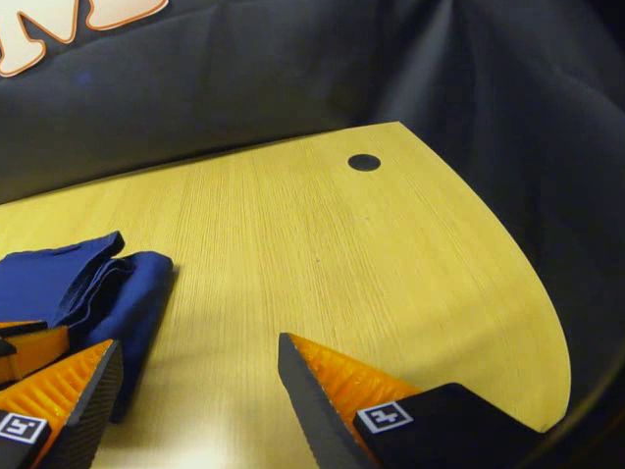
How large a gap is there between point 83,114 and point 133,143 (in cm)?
12.7

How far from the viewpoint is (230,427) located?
0.237 metres

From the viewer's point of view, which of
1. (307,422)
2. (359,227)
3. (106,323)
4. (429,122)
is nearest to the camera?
(307,422)

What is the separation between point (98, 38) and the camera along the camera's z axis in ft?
1.140

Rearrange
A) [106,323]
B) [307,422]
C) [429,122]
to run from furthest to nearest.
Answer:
1. [429,122]
2. [106,323]
3. [307,422]

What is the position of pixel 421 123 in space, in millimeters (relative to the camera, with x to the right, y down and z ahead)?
(281, -279, 677)

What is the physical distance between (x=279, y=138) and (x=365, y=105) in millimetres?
206

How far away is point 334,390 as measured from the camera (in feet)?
0.355

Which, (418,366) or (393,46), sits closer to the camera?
(418,366)

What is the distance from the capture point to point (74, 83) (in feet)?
1.271

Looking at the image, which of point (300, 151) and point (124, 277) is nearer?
point (124, 277)

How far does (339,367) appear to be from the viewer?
0.409 ft

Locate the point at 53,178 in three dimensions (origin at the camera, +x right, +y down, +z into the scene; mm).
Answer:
(-574, -143, 518)

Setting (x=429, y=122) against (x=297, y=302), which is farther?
(x=429, y=122)

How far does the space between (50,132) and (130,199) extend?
0.252m

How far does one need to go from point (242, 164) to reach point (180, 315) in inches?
13.70

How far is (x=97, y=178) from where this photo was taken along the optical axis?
0.560 m

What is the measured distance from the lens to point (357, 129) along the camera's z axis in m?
0.630

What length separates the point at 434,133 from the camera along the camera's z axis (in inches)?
28.02

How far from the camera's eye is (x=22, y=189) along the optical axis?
50.6cm

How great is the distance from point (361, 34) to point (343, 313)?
0.549 meters

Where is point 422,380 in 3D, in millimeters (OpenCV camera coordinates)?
(124, 159, 268)

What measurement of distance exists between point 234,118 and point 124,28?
0.289m
